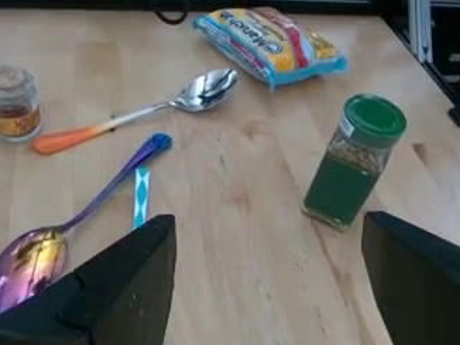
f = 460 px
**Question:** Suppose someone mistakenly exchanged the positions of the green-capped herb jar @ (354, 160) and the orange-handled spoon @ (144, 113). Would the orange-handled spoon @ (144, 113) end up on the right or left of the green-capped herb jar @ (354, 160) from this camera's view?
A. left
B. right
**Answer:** B

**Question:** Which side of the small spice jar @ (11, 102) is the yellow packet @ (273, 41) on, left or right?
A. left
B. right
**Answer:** B

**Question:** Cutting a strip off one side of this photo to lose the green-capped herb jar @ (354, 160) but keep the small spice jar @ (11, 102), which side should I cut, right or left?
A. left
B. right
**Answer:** B

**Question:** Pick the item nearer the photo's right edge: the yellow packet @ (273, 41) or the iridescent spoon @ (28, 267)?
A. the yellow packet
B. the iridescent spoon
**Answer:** A

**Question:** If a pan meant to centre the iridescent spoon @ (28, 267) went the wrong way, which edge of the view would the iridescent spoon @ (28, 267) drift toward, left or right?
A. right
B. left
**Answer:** B

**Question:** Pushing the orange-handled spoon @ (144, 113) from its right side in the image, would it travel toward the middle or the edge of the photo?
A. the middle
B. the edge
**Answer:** B

